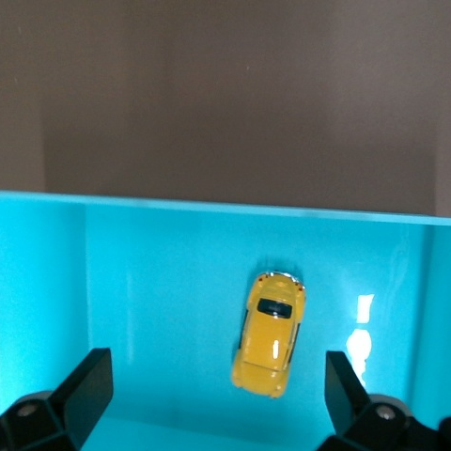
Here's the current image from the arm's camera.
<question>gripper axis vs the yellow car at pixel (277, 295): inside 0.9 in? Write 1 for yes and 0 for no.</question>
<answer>0</answer>
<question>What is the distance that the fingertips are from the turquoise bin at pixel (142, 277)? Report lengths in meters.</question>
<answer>0.187 m</answer>
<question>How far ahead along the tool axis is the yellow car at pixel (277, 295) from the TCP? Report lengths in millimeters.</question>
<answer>120 mm</answer>
